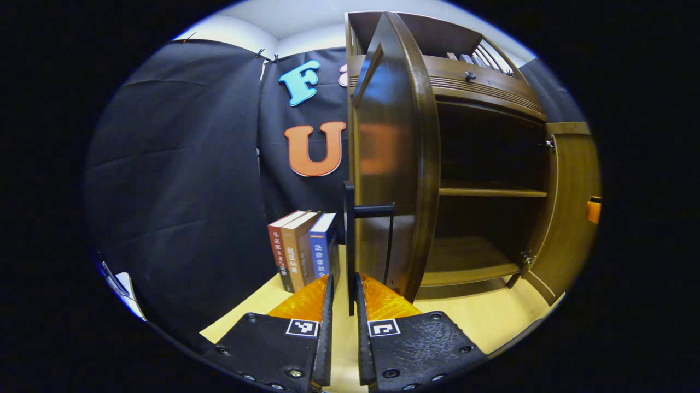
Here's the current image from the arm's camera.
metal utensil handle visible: no
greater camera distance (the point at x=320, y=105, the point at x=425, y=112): point at x=320, y=105
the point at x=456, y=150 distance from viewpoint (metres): 0.59
